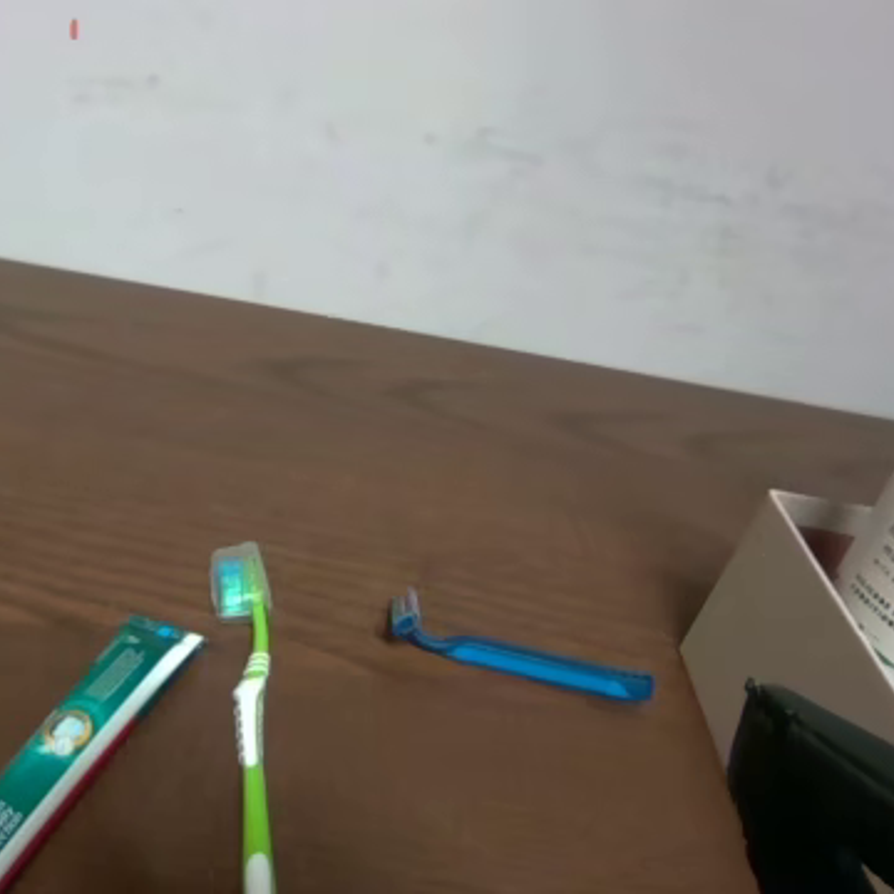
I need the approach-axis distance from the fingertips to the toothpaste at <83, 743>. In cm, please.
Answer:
12 centimetres
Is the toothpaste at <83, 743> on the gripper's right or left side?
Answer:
left
